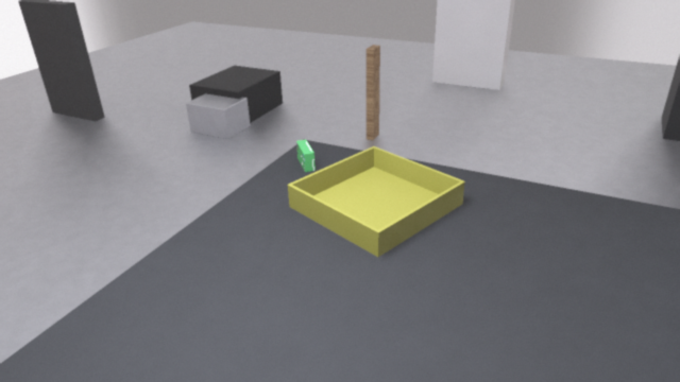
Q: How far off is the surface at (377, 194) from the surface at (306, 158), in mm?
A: 196
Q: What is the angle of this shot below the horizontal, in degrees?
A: 29
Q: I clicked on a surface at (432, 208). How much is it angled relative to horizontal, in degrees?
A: 89
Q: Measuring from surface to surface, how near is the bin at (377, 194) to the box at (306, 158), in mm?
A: 84
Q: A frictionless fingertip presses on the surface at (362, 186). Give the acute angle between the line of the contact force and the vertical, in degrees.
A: 0
